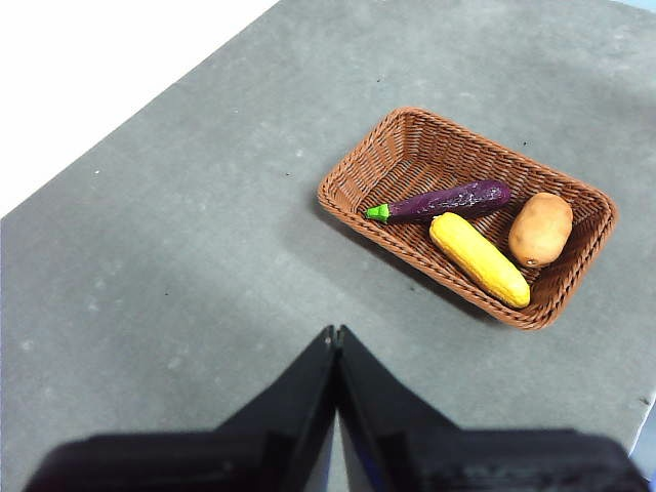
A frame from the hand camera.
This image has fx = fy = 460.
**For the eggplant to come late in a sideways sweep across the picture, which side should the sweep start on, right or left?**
left

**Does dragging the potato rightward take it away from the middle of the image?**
yes

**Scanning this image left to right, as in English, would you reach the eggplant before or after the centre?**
after

